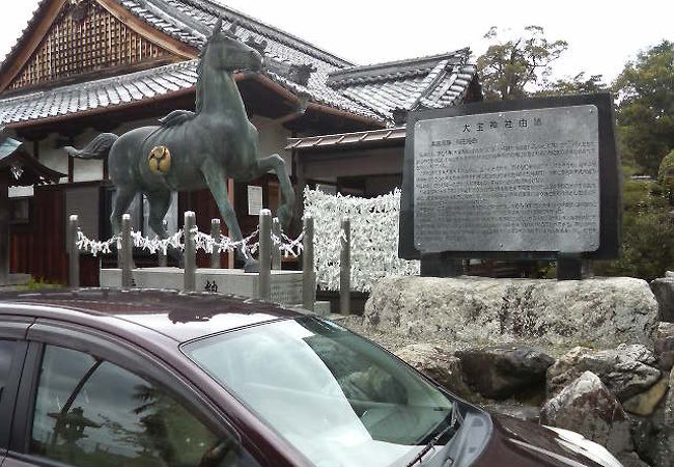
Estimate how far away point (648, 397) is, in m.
4.242
